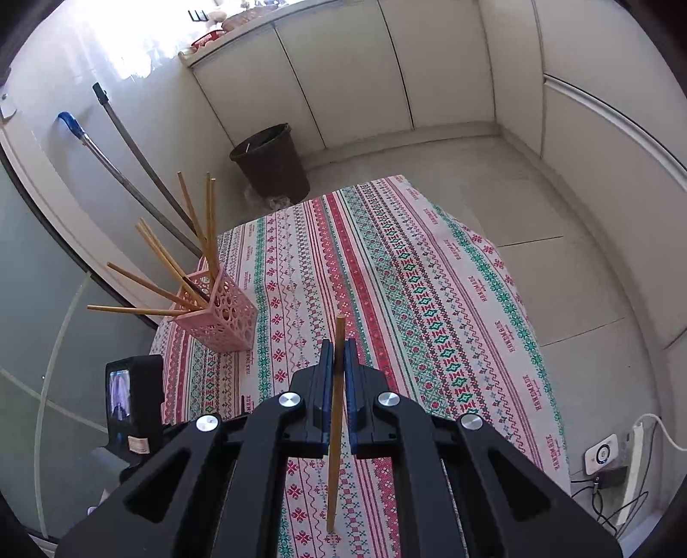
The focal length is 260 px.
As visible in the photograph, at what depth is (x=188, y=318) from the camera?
278mm

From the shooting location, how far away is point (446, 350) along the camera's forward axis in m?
0.265

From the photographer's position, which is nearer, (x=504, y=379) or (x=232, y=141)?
(x=504, y=379)

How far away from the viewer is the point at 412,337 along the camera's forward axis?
0.944 feet

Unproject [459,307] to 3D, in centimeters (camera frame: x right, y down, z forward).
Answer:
(14.1, 2.8, 28.8)

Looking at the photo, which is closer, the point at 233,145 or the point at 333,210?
the point at 333,210

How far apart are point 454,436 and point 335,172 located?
1.178m

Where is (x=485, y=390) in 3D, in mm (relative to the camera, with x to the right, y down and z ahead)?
(149, 108, 223)

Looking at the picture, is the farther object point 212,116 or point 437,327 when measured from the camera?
point 212,116

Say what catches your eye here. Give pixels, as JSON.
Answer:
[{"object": "wooden chopstick", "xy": [336, 423]}]

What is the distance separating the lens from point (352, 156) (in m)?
1.125

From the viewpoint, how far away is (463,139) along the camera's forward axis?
3.293ft

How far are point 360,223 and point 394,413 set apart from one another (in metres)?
0.379

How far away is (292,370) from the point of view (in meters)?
0.309

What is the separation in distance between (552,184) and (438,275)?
0.806 meters

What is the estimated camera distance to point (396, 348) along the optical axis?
0.939ft

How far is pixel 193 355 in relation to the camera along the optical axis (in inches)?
14.70

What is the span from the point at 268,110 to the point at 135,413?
1166 mm
